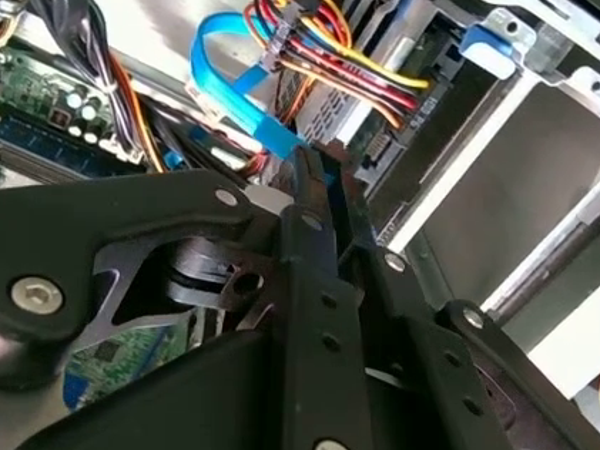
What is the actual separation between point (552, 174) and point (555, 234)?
5.0 cm

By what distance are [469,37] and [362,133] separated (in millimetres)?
47

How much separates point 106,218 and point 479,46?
0.403 feet

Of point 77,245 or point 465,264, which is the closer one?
point 77,245

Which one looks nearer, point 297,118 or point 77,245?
point 77,245

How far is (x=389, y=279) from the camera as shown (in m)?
0.121

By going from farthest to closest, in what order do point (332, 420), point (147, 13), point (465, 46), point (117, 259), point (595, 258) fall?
point (147, 13) → point (595, 258) → point (465, 46) → point (117, 259) → point (332, 420)

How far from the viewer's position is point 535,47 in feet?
0.568

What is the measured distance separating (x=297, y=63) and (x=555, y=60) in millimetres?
79

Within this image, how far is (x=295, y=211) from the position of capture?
0.126m

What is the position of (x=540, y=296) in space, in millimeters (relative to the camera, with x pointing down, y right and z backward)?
(26, 86, -204)

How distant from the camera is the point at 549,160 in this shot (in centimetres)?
24.3

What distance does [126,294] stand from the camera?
10.6 cm

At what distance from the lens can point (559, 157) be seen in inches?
9.31

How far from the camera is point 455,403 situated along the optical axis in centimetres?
8.5

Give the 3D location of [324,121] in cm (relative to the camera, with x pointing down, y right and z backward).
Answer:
(-4.1, 0.9, -22.3)

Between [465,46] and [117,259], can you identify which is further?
[465,46]

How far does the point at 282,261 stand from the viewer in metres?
0.106

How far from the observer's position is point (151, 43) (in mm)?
316

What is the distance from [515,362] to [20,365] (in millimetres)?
91

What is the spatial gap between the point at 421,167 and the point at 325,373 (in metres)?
0.130

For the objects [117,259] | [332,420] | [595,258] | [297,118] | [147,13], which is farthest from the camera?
[147,13]

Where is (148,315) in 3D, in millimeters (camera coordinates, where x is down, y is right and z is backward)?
(17, -29, -108)
